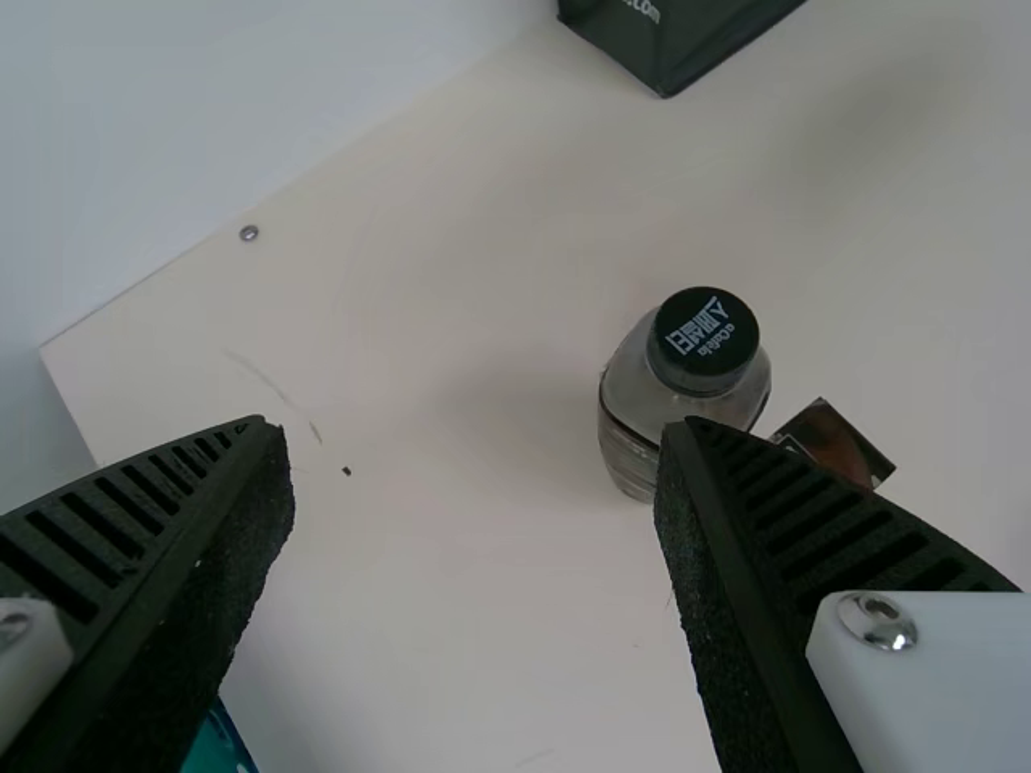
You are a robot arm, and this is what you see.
* **the ribbed black cap at <703, 338> span across (cm):** 3.7
* **measured depth of the ribbed black cap at <703, 338> (cm):** 22.8
